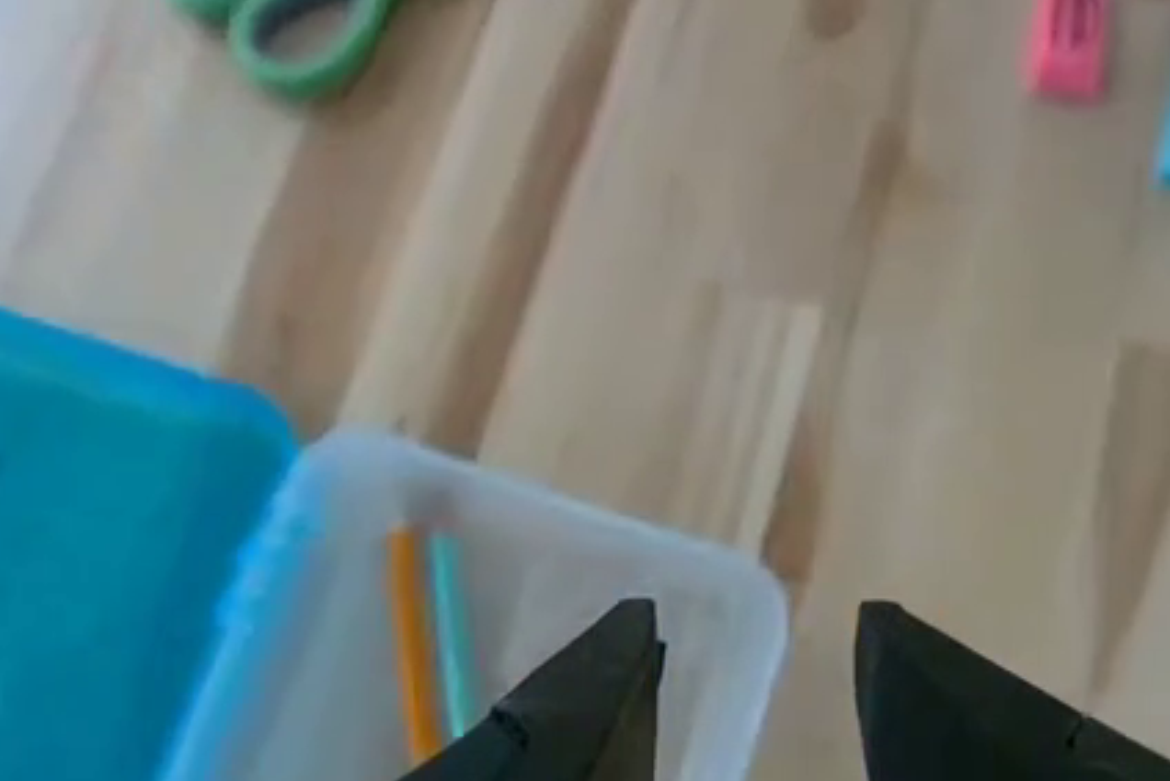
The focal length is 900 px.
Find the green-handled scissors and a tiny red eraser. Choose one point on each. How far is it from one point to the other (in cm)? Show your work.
Green-handled scissors: pixel (313, 78), depth ≈ 28.9 cm
Tiny red eraser: pixel (1066, 37), depth ≈ 30.6 cm
Offset across the image ≈ 25.4 cm
Depth offset = 30.6 − 28.9 = 1.7 cm
Straight-line distance = √(offset across the image² + depth offset²) = √(25.4² + 1.7²) = 25.5 cm
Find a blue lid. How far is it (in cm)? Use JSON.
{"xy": [42, 473], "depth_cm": 26.7}
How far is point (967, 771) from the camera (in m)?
0.075
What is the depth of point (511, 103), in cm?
29.7
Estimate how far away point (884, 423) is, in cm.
28.5
